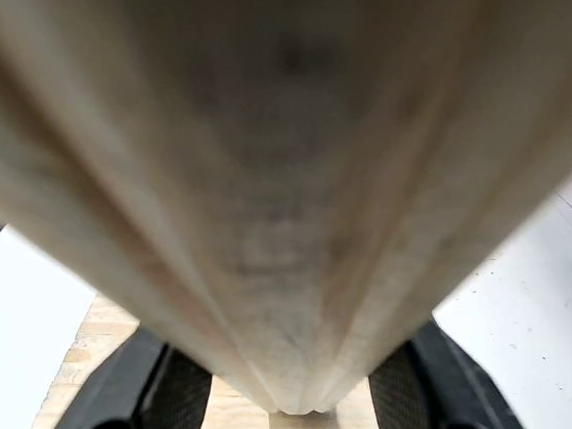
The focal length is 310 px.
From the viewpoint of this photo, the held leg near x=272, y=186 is 0.044 m away.
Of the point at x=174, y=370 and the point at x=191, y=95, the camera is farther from the point at x=174, y=370.
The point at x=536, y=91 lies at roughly 0.039 m from the camera.
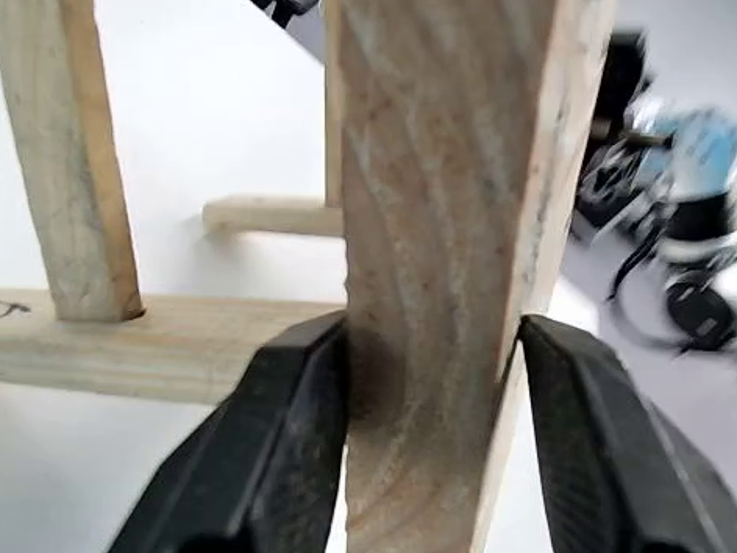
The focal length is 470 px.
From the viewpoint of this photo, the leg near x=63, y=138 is 0.125 m away.
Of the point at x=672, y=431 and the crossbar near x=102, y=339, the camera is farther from the crossbar near x=102, y=339.
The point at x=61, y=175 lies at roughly 0.129 m from the camera.
